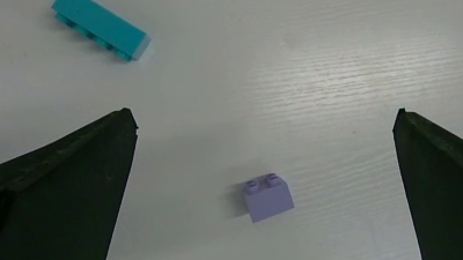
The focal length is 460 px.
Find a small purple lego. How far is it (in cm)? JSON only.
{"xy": [267, 194], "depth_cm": 32.2}
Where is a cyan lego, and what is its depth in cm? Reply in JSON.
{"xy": [82, 13], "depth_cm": 31.1}
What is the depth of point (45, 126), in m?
0.327
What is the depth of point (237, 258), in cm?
34.1
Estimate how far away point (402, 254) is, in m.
0.364
